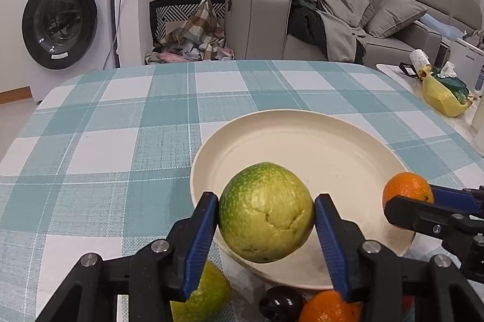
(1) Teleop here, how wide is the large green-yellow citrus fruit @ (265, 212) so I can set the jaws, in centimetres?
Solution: roughly 4.8 centimetres
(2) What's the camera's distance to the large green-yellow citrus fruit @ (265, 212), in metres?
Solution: It's roughly 0.107 metres from the lens.
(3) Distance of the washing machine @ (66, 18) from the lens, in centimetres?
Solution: I'd say 109.1 centimetres.
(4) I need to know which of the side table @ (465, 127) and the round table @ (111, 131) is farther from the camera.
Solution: The side table, by depth.
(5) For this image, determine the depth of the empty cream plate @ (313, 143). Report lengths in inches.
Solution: I'd say 12.7 inches.
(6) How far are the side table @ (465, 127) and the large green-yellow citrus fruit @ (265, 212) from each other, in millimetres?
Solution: Around 919 millimetres, point to point.
